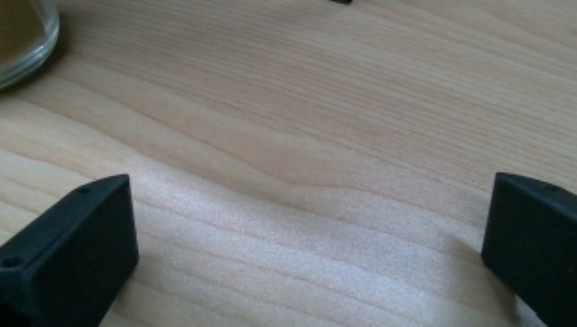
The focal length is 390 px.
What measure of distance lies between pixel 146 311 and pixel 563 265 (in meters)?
0.097

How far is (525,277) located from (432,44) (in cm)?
12.2

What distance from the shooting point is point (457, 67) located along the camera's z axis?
0.551 feet

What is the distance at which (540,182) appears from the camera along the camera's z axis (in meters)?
0.085

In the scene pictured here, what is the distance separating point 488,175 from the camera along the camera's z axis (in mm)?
136

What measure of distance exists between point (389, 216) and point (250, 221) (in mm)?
44

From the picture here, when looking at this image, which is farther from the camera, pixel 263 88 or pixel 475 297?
pixel 263 88

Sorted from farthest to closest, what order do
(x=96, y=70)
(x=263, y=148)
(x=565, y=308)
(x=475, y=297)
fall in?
(x=96, y=70), (x=263, y=148), (x=475, y=297), (x=565, y=308)

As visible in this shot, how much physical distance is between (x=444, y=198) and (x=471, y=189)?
1.1cm

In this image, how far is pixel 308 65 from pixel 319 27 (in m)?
0.027

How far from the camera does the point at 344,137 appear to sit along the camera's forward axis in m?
0.143

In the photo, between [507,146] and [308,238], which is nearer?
[308,238]

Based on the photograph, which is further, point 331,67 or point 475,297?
point 331,67

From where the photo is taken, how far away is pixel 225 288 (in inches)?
4.30

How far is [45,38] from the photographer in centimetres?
15.4

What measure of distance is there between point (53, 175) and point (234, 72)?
3.06 inches

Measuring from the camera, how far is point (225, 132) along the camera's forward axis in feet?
0.465

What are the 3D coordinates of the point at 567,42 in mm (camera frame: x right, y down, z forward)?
(127, -55, 182)

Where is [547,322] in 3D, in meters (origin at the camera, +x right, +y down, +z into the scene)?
(0.051, 0.031, 0.078)

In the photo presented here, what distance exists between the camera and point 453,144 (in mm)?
143

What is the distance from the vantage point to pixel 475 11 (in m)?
0.193

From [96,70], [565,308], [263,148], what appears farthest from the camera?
[96,70]

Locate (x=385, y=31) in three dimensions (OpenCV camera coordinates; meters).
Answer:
(0.044, -0.061, 0.181)
